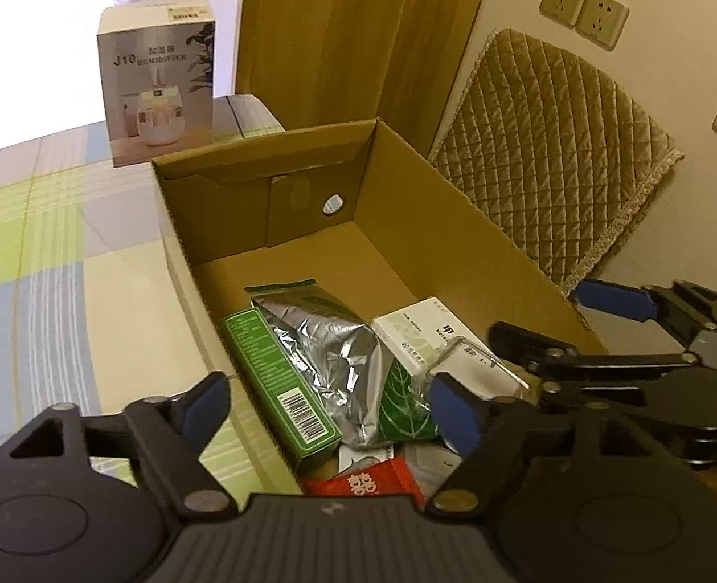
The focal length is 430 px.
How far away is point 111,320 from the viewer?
1.073ft

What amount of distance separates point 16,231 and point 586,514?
51.7 centimetres

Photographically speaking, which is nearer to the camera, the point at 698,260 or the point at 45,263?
the point at 45,263

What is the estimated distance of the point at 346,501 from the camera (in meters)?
0.06

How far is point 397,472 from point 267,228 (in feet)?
0.84

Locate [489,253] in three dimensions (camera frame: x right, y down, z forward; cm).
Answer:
(10.1, -2.9, 31.6)

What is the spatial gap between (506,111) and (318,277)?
527mm

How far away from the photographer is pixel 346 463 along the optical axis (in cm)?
25.0

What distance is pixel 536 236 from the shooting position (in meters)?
0.71

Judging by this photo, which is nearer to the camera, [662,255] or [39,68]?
[662,255]

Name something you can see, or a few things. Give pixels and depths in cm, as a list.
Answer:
- corrugated cardboard box [460, 210]: 32.8 cm
- red packet [369, 481]: 22.1 cm

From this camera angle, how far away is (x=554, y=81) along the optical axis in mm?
606

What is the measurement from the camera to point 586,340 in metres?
0.26

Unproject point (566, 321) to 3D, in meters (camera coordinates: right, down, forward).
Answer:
(0.145, 0.021, 0.270)

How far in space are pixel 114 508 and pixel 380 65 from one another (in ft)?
2.65

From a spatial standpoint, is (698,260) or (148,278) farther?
(698,260)

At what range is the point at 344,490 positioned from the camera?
0.704 ft

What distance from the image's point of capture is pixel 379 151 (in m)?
0.39
